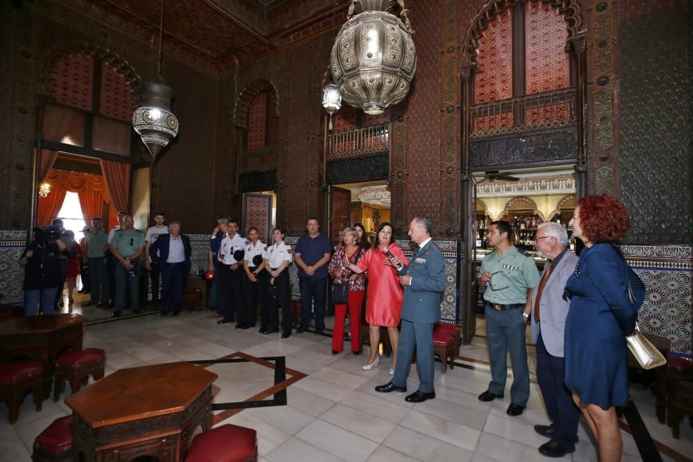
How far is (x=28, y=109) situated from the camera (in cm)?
594

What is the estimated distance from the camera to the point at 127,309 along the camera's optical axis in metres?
6.94

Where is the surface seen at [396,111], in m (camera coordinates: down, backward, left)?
(-2.22, -6.16, -0.92)

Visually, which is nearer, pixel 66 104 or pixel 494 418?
pixel 494 418

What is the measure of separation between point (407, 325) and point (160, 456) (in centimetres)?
218

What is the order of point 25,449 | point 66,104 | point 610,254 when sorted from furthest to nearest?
point 66,104 → point 25,449 → point 610,254

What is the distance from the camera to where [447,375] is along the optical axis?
12.8 feet

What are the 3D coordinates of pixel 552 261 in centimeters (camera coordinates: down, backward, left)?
(24, -256, -160)

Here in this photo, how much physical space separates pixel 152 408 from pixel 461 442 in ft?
7.18

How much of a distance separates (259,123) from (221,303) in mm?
4757

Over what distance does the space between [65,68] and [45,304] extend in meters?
4.68

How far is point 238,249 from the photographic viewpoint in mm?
5957

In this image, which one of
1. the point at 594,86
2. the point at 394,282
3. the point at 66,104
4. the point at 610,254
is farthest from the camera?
the point at 66,104

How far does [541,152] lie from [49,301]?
305 inches

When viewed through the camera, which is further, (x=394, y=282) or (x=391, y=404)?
(x=394, y=282)

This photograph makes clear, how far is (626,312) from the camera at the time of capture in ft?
5.72

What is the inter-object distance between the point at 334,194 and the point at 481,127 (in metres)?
3.19

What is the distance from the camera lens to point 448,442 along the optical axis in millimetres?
2541

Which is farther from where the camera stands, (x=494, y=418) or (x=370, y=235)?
(x=370, y=235)

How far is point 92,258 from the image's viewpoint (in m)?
7.11

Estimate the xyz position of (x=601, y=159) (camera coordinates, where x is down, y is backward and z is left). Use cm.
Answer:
(-97, -450, -347)

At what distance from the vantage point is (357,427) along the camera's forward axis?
2.75 metres

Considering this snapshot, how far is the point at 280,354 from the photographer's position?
4445 mm
